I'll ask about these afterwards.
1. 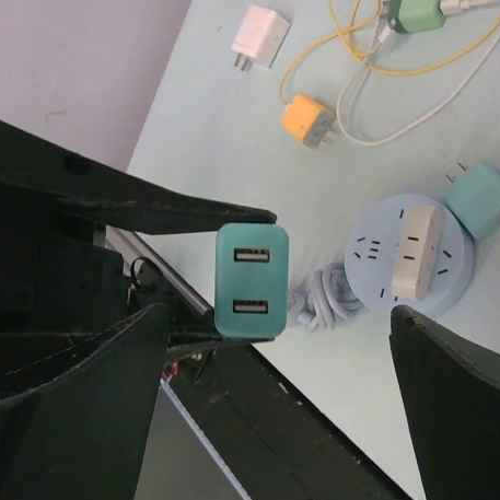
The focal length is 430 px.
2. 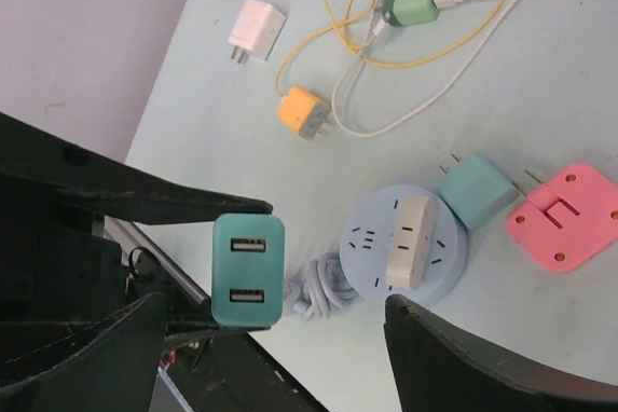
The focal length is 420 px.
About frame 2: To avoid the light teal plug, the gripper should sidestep left.
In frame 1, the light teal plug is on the right.
